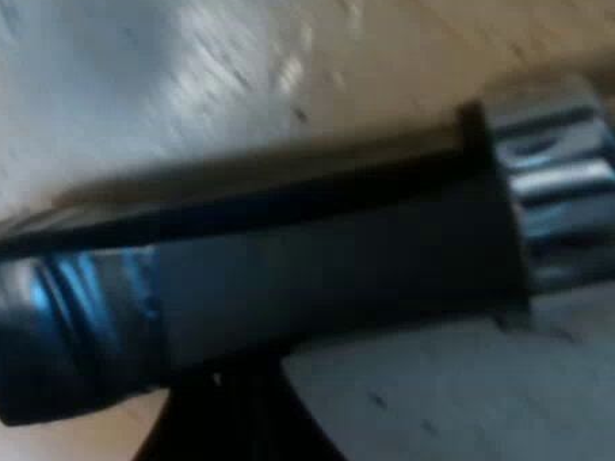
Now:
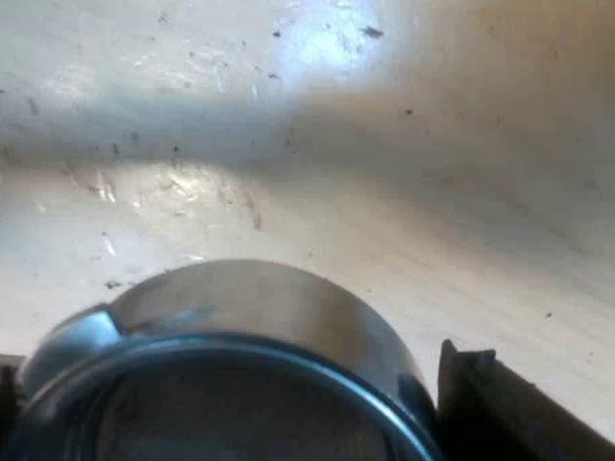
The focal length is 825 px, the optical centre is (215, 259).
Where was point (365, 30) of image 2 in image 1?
out of view
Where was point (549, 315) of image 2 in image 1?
out of view
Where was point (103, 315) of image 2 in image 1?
moved
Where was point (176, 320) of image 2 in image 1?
moved
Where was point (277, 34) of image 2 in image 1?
out of view
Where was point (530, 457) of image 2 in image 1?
on the gripper
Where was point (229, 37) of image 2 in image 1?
out of view
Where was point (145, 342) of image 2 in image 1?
moved
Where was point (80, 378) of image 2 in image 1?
moved
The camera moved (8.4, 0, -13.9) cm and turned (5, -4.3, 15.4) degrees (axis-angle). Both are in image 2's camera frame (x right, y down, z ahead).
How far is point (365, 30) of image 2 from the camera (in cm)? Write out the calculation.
Same point in image 1: out of view, so can't triangulate
Estimated depth ≈ 20.8 cm
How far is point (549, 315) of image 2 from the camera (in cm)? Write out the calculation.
Same point in image 1: out of view, so can't triangulate
Estimated depth ≈ 22.1 cm
